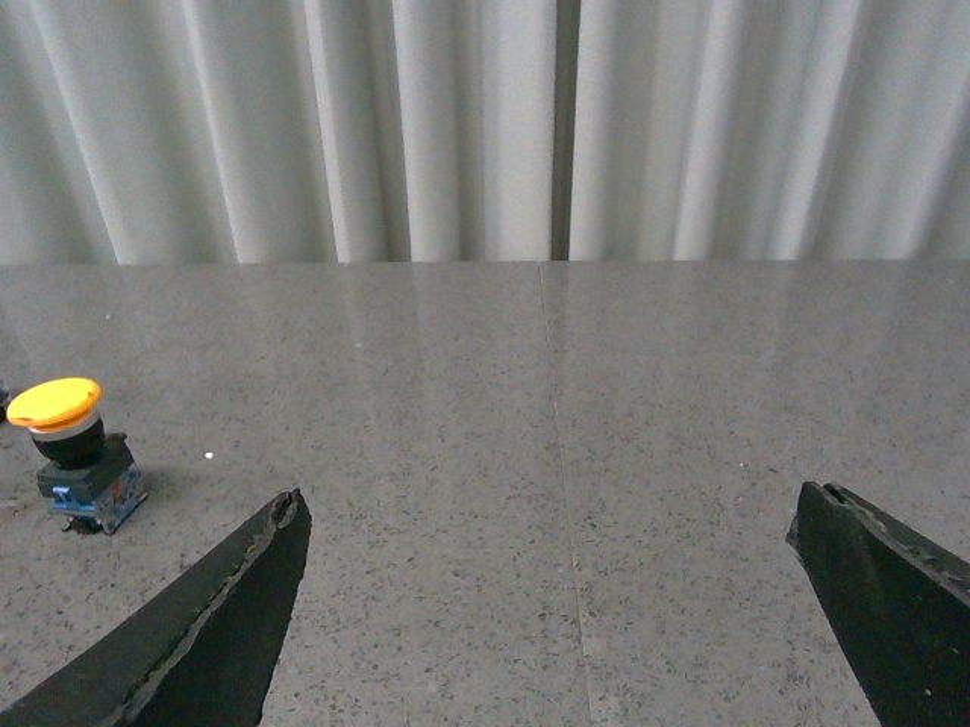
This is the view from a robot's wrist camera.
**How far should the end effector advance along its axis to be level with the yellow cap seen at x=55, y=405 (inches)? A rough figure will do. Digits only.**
6

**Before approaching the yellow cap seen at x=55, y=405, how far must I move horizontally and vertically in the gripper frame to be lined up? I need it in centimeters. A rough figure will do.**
left by 21 / down by 9

